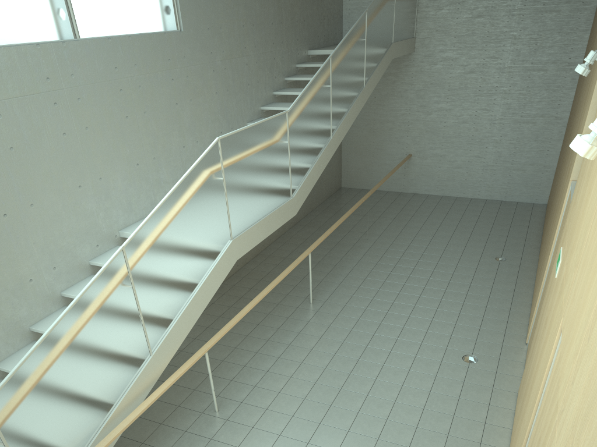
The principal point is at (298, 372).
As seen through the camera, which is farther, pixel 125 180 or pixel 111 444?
pixel 125 180

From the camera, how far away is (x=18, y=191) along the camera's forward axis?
462 cm

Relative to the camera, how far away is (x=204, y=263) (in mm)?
4943

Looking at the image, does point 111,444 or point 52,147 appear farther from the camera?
point 52,147

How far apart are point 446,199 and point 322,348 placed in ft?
21.7

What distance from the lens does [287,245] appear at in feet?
30.9

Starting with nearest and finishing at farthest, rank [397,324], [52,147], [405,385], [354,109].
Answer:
1. [52,147]
2. [405,385]
3. [397,324]
4. [354,109]

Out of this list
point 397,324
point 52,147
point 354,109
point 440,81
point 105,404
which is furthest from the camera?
point 440,81

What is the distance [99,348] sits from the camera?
3.88 m

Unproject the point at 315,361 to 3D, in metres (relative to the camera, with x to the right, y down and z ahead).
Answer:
(0.22, -0.13, 6.27)

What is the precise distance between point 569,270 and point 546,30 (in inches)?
339

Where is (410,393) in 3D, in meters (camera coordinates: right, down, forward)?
(1.28, 0.25, 5.67)

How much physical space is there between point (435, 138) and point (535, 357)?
828 cm

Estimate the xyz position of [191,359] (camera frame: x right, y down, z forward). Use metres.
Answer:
(-1.06, -0.11, 4.89)

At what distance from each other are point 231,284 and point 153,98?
2.96m

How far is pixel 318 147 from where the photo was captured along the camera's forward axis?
6.83 meters

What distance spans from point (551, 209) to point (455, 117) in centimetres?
393

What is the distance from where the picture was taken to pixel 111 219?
5.72 m

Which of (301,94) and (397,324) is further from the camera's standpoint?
(397,324)

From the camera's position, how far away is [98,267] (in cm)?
570

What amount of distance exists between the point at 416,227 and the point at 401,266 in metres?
1.88

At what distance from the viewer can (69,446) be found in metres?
3.81

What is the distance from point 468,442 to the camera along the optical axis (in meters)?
5.00
